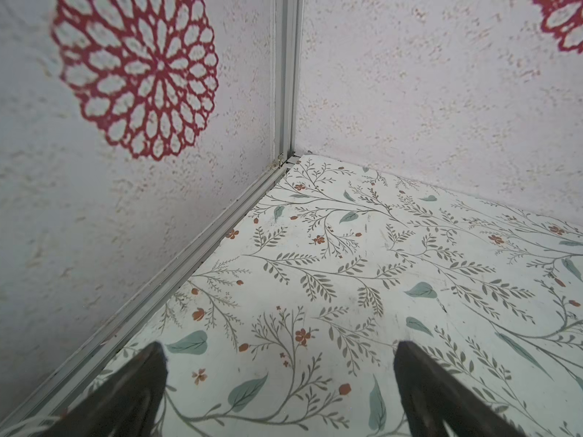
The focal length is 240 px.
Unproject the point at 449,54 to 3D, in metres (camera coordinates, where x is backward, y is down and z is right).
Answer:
(-0.333, -0.206, 0.212)

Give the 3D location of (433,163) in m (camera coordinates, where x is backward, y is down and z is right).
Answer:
(-0.413, -0.086, 0.235)

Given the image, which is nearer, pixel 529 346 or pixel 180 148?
pixel 529 346

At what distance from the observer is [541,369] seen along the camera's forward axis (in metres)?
0.204

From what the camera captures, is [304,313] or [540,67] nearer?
[304,313]

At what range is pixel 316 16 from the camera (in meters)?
0.373

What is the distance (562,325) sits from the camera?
0.233m

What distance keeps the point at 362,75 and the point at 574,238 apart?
0.347 m

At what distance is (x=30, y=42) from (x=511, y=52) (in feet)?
1.551

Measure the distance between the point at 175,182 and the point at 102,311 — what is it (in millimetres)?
149

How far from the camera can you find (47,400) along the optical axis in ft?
0.634

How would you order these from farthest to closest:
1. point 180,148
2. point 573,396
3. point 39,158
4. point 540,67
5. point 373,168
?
1. point 373,168
2. point 540,67
3. point 180,148
4. point 573,396
5. point 39,158

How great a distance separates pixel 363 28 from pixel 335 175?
0.660 ft

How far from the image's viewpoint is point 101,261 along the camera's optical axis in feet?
0.774

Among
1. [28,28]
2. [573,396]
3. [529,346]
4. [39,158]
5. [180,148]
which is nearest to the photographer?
[28,28]

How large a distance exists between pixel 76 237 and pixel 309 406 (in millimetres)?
232

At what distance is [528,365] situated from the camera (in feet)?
0.677

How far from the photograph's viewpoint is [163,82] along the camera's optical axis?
0.787 ft

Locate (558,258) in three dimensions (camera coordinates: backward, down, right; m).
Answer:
(-0.293, 0.043, 0.309)

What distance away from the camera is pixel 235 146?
0.379 meters

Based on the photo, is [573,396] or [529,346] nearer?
[573,396]

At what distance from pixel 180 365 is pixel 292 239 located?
163mm

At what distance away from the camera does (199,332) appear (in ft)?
0.700
